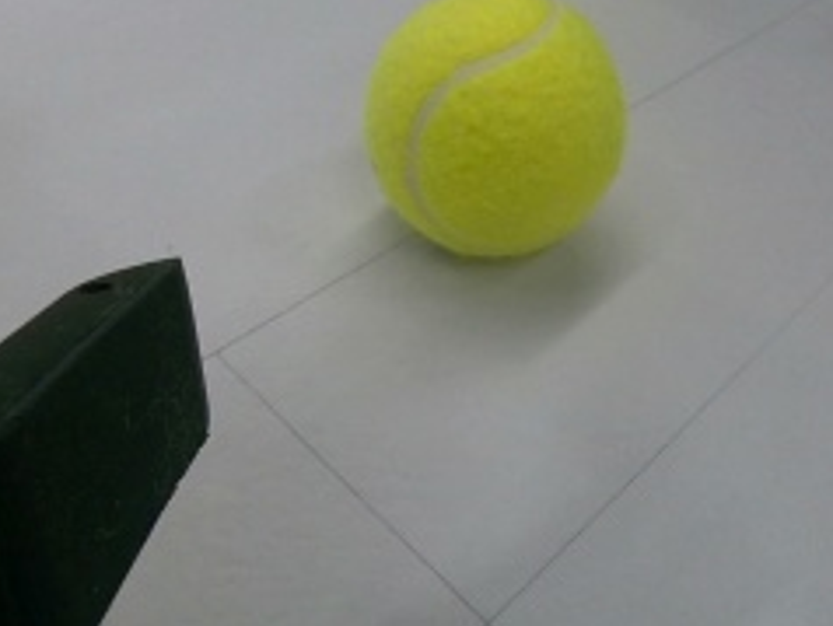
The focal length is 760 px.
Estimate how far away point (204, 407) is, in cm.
9.5
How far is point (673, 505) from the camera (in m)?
0.164
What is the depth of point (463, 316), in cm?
19.5
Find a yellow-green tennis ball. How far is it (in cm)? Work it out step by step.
Pixel: (495, 120)
Opposite edges: (365, 118), (624, 118)
Apparent size = 624 − 365 = 259 px
Real size ≈ 6.1 cm
Depth = focal length × real size ÷ apparent size = 760 × 6.1 ÷ 259 = 17.9 cm
